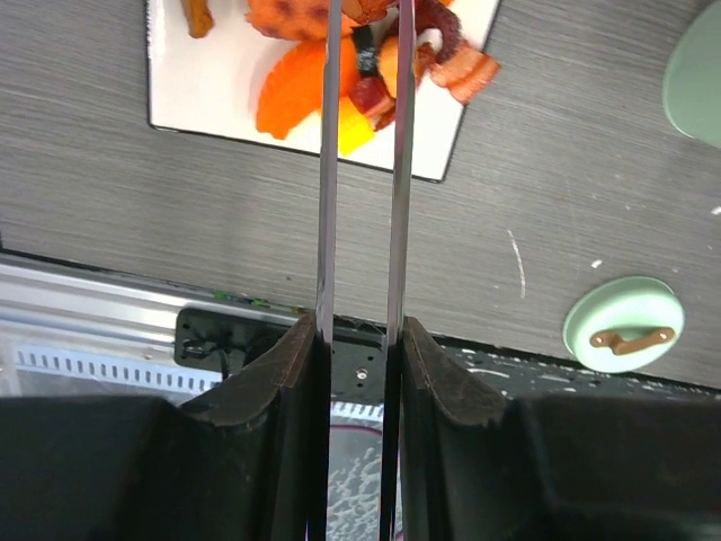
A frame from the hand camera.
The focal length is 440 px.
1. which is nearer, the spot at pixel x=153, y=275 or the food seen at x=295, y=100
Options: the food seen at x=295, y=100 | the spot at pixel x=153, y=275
the food seen at x=295, y=100
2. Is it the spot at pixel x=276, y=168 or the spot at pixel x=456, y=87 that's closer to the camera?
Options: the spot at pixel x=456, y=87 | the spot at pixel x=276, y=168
the spot at pixel x=456, y=87
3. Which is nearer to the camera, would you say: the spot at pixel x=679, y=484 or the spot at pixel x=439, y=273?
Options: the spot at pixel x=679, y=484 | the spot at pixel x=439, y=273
the spot at pixel x=679, y=484
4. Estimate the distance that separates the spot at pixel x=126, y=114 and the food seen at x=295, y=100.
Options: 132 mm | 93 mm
132 mm
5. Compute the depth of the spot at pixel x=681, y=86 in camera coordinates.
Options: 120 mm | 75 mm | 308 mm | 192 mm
308 mm
